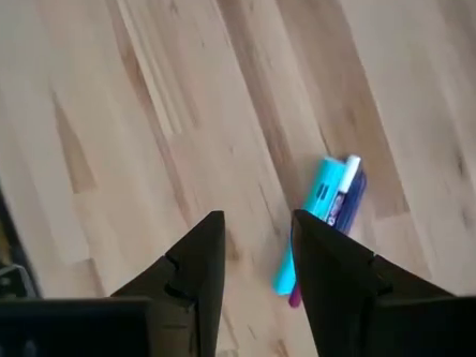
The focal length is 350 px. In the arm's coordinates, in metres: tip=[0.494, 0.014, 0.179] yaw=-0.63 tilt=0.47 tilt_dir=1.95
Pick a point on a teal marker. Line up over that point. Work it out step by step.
Teal marker: at (332, 168)
Going straight down, the gripper lands at: (330, 167)
Error right in the picture ≈ 0.002 m
Error up in the picture ≈ -0.001 m
Picture right, in the arm's axes = (cos(yaw), sin(yaw)) = (cos(-0.63), sin(-0.63)) = (0.808, -0.589)
Picture up, in the arm's axes = (-sin(yaw), cos(yaw)) = (0.589, 0.808)
Move = error right * picture right + error up * picture up = 0.002 * (0.808, -0.589) + (-0.001) * (0.589, 0.808) = (0.001, -0.002) m
New position = tip + move = (0.494, 0.014) + (0.001, -0.002) = (0.495, 0.012) m
Distance to move = sqrt(0.001^2 + (-0.002)^2) = 0.002 m
Lined up already (within 0.02 m)? 0.002 < 0.02, so yes
